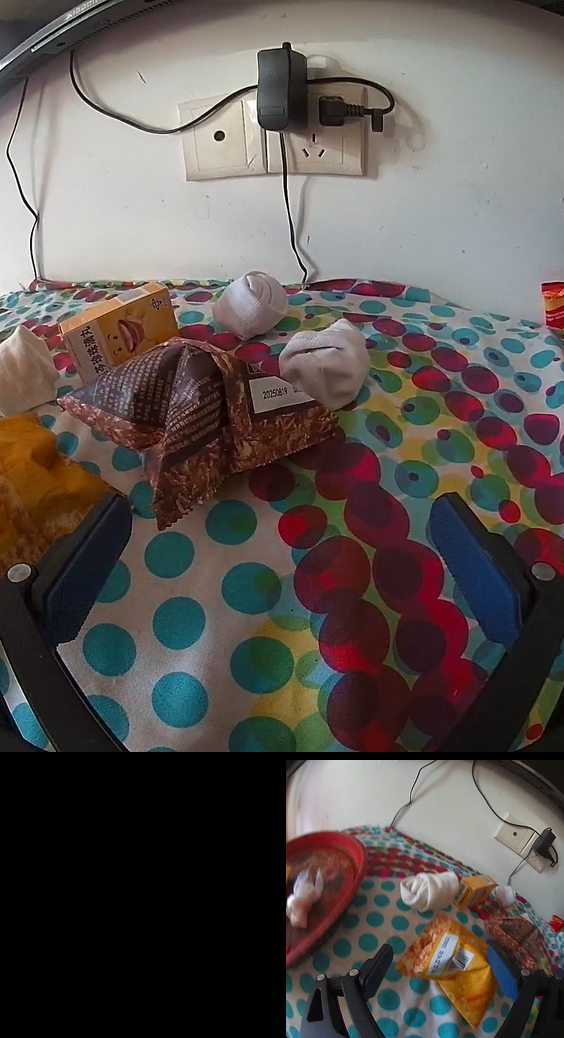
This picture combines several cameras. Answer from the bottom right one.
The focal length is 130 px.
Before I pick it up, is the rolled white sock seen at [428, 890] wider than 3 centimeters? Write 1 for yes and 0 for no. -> 1
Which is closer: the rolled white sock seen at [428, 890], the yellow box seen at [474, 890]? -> rolled white sock
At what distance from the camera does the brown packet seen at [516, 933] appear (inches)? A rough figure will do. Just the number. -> 7
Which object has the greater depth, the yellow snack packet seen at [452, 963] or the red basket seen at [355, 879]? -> red basket
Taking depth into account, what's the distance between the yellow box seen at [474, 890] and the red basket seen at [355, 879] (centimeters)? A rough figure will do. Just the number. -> 17
